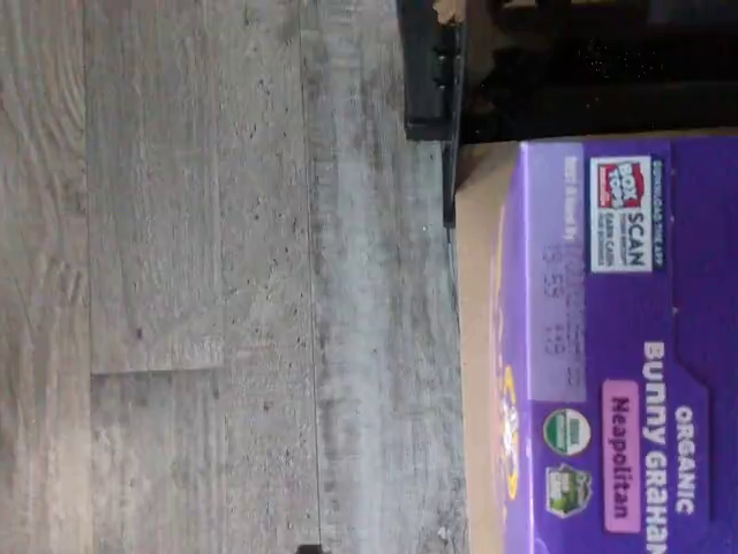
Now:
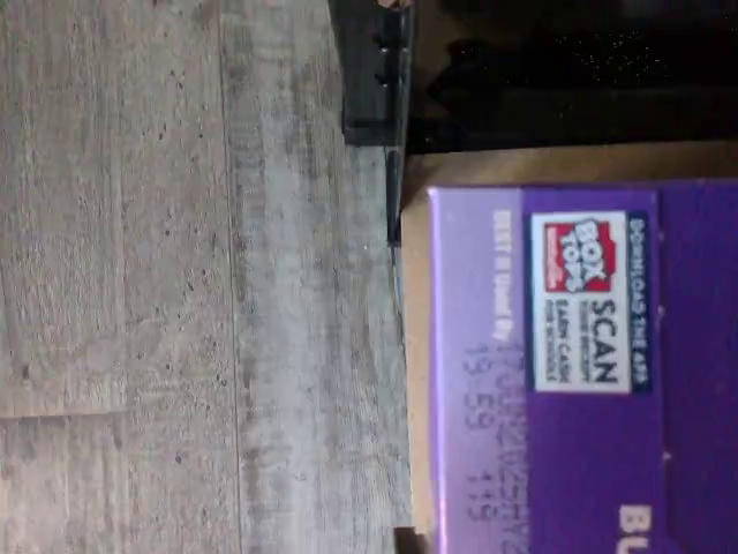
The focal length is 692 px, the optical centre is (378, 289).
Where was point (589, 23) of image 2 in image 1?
[608, 32]
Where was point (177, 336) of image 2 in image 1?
[264, 304]
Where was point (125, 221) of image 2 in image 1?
[221, 207]
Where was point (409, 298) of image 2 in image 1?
[462, 265]
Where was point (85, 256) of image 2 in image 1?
[189, 237]
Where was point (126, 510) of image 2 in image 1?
[222, 450]
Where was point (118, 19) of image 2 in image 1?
[215, 37]
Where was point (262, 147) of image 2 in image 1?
[335, 143]
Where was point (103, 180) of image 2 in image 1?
[203, 173]
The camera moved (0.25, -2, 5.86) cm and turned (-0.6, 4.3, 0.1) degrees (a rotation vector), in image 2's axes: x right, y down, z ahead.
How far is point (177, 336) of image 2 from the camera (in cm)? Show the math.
In image 1: (264, 304)
Lens distortion: small
With the camera's turn undone = (264, 304) rotated by (0.6, -4.3, -0.1) degrees = (210, 297)
Parallax in y = 297 − 336 = -39 px
Pixels from centre = 297 − 289 = 8 px
Depth = (focal length × move down − pixels from centre × move ahead) ÷ parallax = (692 × (-2) − 8 × 5.86) ÷ (-39) = (-1384 − 46.88) ÷ (-39) = -1430.88 ÷ (-39) = 36.7 cm
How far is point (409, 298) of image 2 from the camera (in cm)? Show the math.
In image 1: (462, 265)
Lens distortion: small
With the camera's turn undone = (462, 265) rotated by (0.6, -4.3, -0.1) degrees = (410, 258)
Parallax in y = 258 − 298 = -40 px
Pixels from centre = 258 − 289 = -31 px
Depth = (focal length × move down − pixels from centre × move ahead) ÷ parallax = (692 × (-2) − (-31) × 5.86) ÷ (-40) = (-1384 − (-181.66)) ÷ (-40) = -1202.34 ÷ (-40) = 30.1 cm
